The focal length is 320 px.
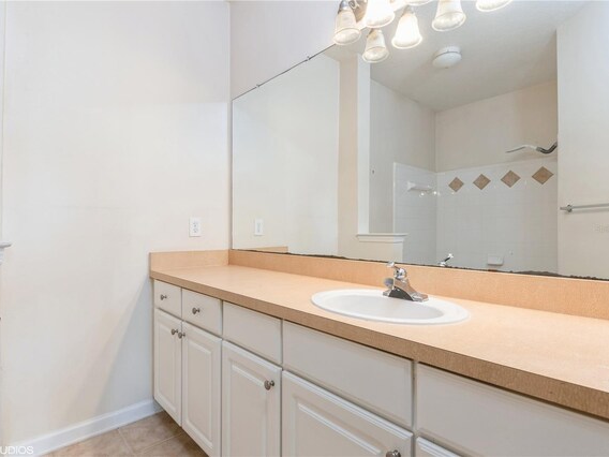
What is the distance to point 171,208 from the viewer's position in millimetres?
1884

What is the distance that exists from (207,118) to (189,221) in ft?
2.26

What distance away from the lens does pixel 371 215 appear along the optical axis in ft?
4.98

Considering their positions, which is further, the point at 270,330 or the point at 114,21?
the point at 114,21

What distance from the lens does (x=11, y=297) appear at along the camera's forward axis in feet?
4.56

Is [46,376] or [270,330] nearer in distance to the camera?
[270,330]

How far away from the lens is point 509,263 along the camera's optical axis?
1.09 meters

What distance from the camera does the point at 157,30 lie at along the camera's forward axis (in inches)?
72.3

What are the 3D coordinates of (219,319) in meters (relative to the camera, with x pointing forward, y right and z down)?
(1.27, -0.34, 0.36)

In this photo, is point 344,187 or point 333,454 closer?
point 333,454

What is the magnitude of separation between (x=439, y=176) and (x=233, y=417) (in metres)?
1.22

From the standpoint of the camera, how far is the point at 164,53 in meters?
1.87

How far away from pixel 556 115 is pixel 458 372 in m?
0.87

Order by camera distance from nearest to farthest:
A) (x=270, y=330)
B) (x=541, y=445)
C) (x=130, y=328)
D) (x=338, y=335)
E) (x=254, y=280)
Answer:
(x=541, y=445), (x=338, y=335), (x=270, y=330), (x=254, y=280), (x=130, y=328)

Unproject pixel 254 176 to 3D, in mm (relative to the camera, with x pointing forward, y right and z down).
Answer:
(2153, -342, -353)

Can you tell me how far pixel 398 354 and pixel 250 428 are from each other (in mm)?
702

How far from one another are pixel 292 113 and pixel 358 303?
1343 mm

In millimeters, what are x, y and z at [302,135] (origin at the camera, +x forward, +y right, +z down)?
(1986, -14, -576)

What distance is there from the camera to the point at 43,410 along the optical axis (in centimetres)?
148

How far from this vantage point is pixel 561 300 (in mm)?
967

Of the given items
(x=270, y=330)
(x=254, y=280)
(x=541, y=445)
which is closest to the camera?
(x=541, y=445)

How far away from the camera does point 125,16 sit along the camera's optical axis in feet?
5.64

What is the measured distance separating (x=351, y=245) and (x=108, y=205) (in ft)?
4.23
